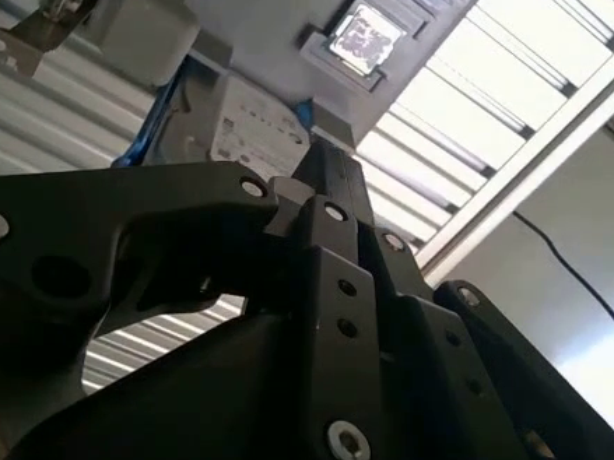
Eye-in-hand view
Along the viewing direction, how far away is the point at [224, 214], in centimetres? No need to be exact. 10
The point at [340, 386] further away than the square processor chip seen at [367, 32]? No
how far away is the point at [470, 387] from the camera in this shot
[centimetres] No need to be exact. 8
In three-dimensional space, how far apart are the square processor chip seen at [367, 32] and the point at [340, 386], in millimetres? 286
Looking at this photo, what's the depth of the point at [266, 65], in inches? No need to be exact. 13
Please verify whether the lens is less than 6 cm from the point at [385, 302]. No
